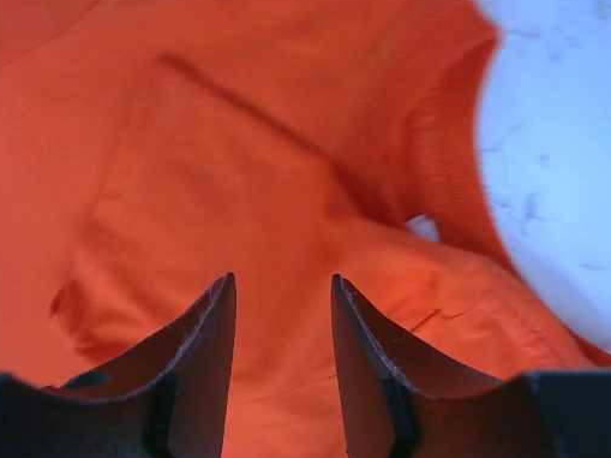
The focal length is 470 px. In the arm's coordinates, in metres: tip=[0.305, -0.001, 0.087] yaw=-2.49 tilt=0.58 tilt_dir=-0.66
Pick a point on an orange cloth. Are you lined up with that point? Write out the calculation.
Orange cloth: pixel (148, 114)
Going straight down, the gripper lands at: (308, 222)
Error right in the picture: about -0.073 m
Error up in the picture: about 0.047 m
Picture right, in the arm's axes = (cos(yaw), sin(yaw)) = (cos(-2.49), sin(-2.49)) = (-0.795, -0.606)
Picture up, in the arm's axes = (-sin(yaw), cos(yaw)) = (0.606, -0.795)
Move = error right * picture right + error up * picture up = -0.073 * (-0.795, -0.606) + 0.047 * (0.606, -0.795) = (0.087, 0.007) m
New position = tip + move = (0.305, -0.001) + (0.087, 0.007) = (0.392, 0.006) m
Distance to move = sqrt(0.087^2 + 0.007^2) = 0.087 m
Lined up (within 0.02 m)? 0.087 >= 0.02, so no
